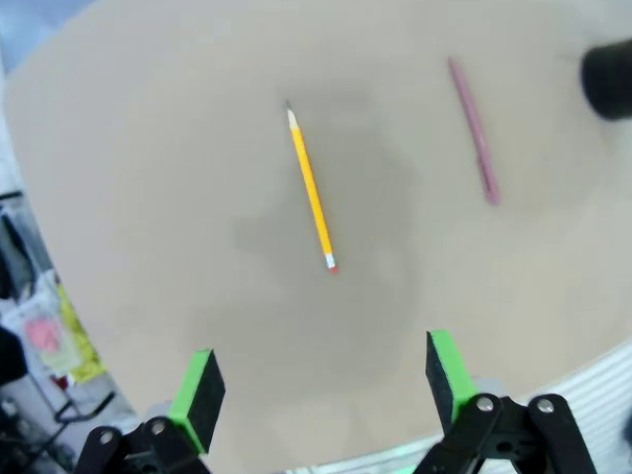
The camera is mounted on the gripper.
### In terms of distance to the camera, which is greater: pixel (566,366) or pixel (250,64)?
Pixel (566,366)

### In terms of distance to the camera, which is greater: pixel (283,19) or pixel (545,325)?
Pixel (545,325)

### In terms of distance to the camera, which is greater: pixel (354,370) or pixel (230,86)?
Pixel (354,370)

